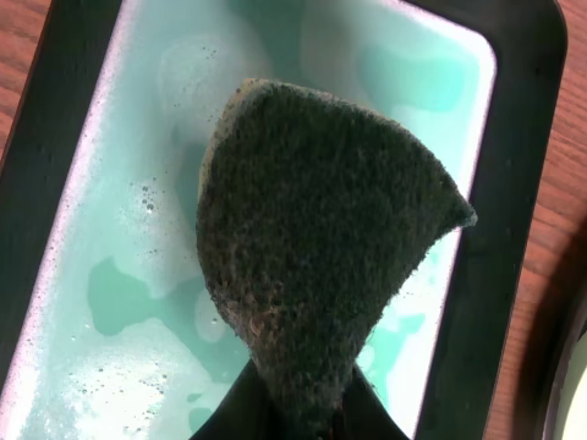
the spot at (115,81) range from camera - 160 millimeters.
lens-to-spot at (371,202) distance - 73 millimeters.
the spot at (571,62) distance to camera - 214 millimeters.
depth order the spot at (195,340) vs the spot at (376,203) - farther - The spot at (195,340).
